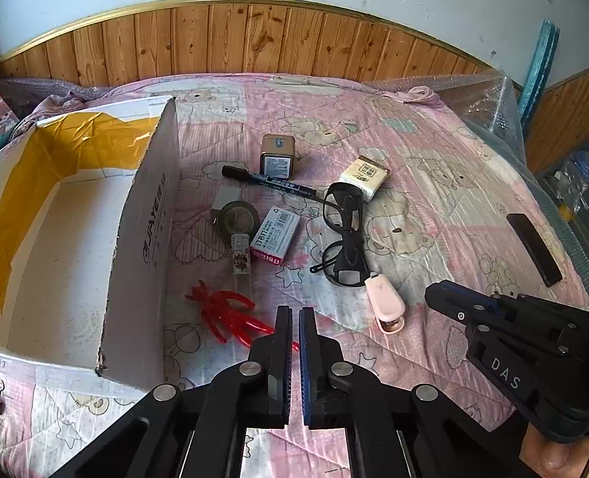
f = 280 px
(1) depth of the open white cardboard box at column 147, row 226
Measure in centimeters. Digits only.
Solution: 20.3
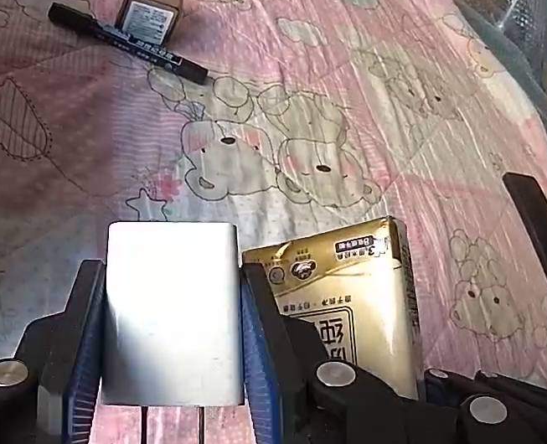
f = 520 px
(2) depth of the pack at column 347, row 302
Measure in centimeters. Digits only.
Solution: 14.9
